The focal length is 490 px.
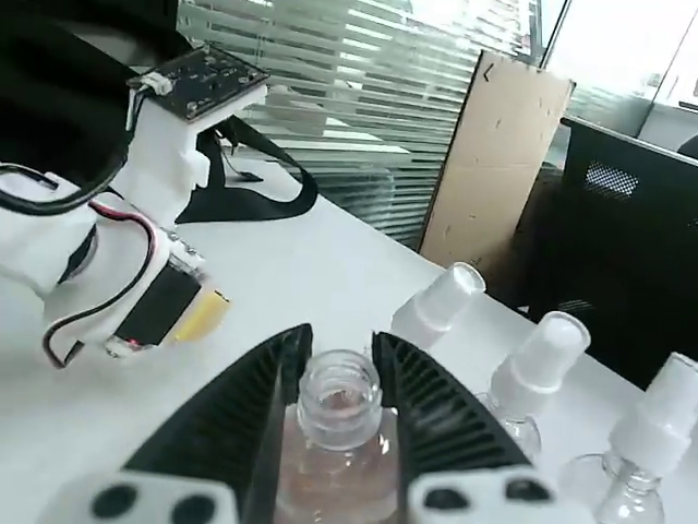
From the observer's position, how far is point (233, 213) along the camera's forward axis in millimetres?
566

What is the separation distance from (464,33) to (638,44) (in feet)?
2.438

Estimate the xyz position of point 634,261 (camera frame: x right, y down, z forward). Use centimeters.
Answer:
(30.3, -0.1, 54.6)

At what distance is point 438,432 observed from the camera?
0.092 m

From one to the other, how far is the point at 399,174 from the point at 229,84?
3.011 ft

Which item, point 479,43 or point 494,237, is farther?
point 494,237

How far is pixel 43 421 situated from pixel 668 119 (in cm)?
201.1

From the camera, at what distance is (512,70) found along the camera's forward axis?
1.085 m

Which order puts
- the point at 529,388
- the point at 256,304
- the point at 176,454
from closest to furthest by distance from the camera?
1. the point at 176,454
2. the point at 529,388
3. the point at 256,304

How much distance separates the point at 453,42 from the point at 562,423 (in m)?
0.907

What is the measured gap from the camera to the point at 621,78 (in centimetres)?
149.0

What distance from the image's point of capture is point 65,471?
0.246 m

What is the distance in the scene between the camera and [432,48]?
103.3cm

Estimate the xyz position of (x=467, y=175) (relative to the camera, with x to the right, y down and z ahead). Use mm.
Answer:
(256, -208, 1175)

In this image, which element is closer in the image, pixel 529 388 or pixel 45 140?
pixel 529 388

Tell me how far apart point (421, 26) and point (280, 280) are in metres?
0.738

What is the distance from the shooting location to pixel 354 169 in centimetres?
106.0

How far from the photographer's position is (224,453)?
0.086m

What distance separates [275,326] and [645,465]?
27.8cm

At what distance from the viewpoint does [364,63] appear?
3.135 ft

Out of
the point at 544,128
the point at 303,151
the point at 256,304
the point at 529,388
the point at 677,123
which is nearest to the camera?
the point at 529,388

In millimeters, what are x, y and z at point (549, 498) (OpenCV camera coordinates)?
(28, 35, 74)
